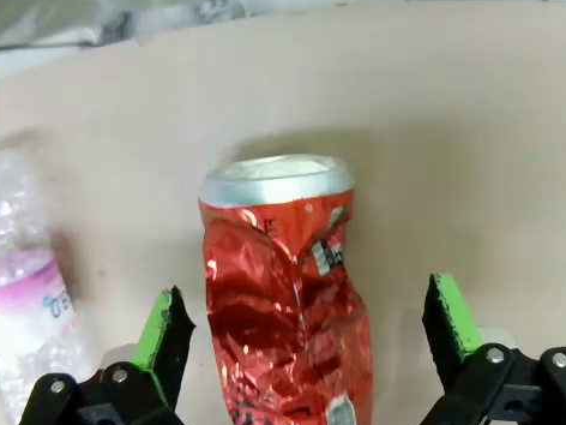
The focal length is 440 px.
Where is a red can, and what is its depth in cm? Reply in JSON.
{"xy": [282, 291], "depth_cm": 12.8}
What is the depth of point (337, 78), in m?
0.155
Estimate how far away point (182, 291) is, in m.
0.180
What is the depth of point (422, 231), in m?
0.165
